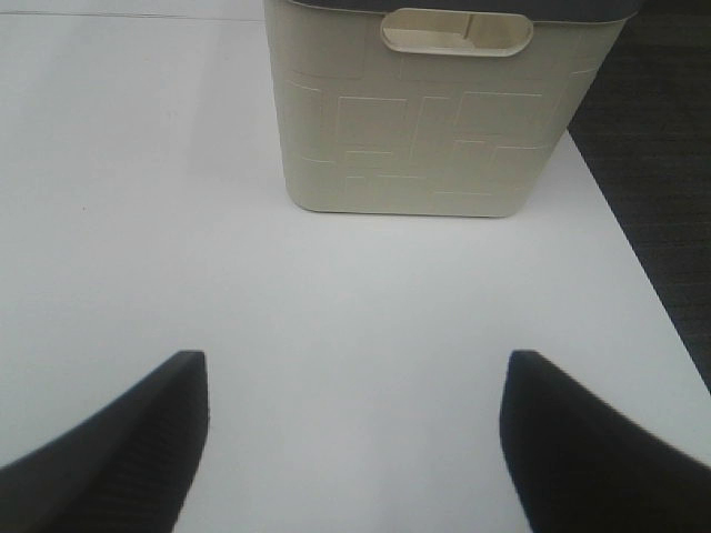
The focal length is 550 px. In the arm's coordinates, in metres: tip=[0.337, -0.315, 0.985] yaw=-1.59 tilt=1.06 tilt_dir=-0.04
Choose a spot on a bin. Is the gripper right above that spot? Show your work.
Bin: pixel (444, 122)
Going straight down, the gripper lands: below the image
Error right in the image ≈ 0.063 m
Error up in the image ≈ 0.224 m
Image right, in the arm's axes = (cos(yaw), sin(yaw)) = (cos(-1.59), sin(-1.59)) = (-0.019, -1.000)
Image up, in the arm's axes = (-sin(yaw), cos(yaw)) = (1.000, -0.019)
Move = error right × image right + error up × image up = 0.063 × (-0.019, -1.000) + 0.224 × (1.000, -0.019) = (0.223, -0.067) m
New position = tip + move = (0.337, -0.315) + (0.223, -0.067) = (0.560, -0.382) m
Distance to move = √(0.223² + (-0.067)²) = 0.233 m
Lined up (within 0.02 m)? 0.233 ≥ 0.02, so no
